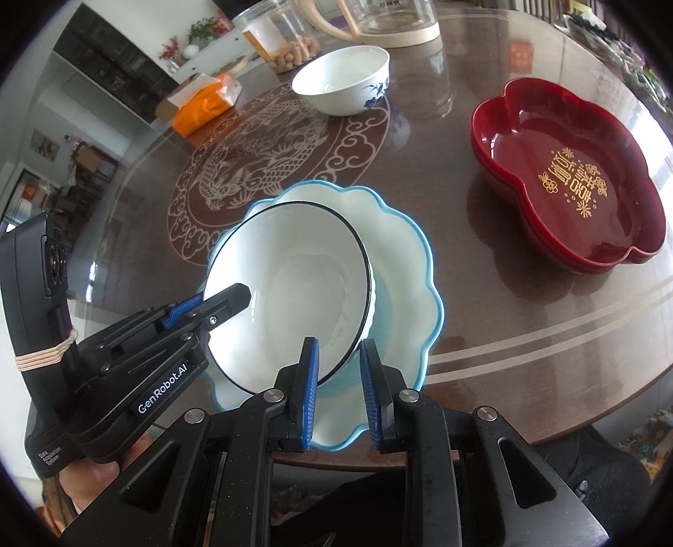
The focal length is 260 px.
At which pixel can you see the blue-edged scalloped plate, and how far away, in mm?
(404, 269), 147 mm

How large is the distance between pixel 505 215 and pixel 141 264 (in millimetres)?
495

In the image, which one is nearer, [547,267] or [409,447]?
[409,447]

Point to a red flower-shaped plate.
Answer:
(568, 181)

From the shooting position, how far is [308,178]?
0.820ft

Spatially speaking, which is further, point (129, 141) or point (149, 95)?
point (129, 141)

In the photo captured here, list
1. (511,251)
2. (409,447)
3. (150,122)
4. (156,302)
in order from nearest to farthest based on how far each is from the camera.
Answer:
1. (409,447)
2. (511,251)
3. (156,302)
4. (150,122)

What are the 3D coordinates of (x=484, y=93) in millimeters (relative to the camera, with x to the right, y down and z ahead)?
(171, -209, 200)

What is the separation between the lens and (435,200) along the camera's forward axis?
0.191 meters

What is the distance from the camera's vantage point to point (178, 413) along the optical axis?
9.25 inches

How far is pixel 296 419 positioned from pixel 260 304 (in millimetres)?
113

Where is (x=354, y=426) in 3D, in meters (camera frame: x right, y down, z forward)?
(0.011, 0.077, 0.120)

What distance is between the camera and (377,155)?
226 mm

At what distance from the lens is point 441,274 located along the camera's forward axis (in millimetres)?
175

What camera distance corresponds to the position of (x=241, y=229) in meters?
0.164

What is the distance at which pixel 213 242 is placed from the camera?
28.1cm

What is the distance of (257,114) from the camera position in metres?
0.340

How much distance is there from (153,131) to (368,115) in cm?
365.6

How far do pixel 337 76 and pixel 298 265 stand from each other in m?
0.254
